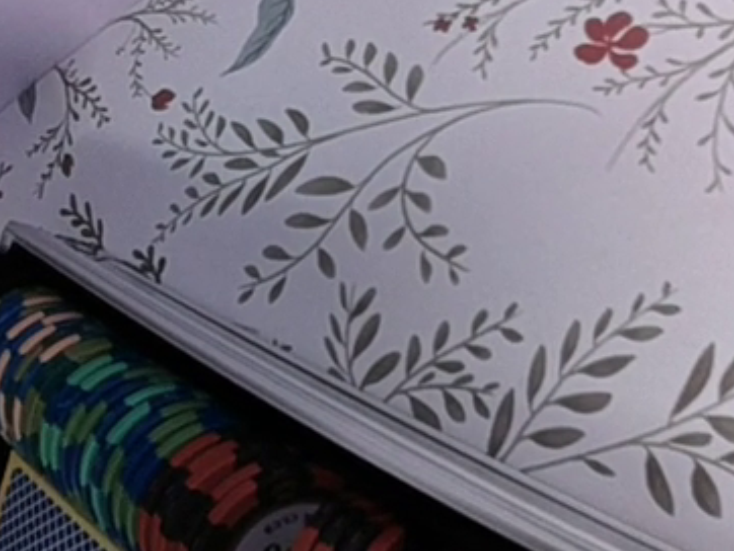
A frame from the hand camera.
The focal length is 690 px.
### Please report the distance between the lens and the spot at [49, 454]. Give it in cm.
approximately 13.1 centimetres

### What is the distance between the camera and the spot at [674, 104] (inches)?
approximately 5.0 inches

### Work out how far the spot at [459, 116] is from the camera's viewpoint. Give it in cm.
approximately 14.7 centimetres

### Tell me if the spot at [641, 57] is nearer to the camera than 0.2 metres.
yes

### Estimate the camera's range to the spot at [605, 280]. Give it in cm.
approximately 12.8 centimetres

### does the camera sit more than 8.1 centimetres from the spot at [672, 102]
yes

